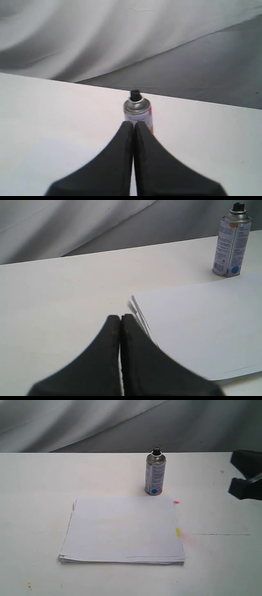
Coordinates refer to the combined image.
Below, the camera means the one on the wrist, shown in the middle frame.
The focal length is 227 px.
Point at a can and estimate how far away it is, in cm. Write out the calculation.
Pixel: (232, 243)
Edge pixels: (224, 276), (240, 203)
Size in the image = sqrt((240 - 224)^2 + (276 - 203)^2) = 75 px
Physical size ≈ 16.2 cm
Distance = focal length * physical size / size in the image = 227 * 16.2 / 75 = 49.0 cm
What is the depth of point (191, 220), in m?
1.179
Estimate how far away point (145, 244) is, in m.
1.153
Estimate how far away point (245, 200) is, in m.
1.179
